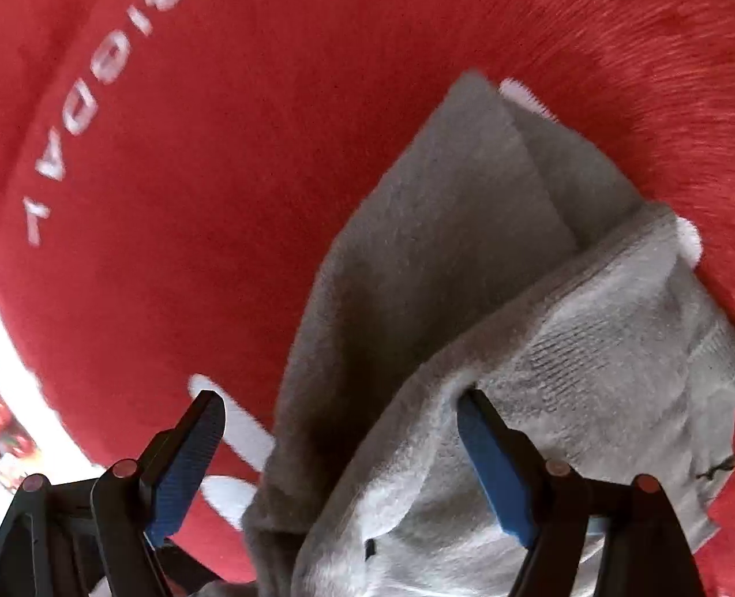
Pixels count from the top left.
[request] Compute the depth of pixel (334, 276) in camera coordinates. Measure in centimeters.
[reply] Estimated at 12.6 centimeters.
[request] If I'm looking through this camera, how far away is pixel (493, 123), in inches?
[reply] Maybe 4.3 inches.
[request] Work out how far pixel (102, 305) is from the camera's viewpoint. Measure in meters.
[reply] About 0.156 meters.
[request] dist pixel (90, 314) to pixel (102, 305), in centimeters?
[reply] Roughly 1.6 centimeters.
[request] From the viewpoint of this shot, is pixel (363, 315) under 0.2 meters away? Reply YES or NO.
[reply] YES
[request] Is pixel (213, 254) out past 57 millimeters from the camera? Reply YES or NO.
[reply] YES
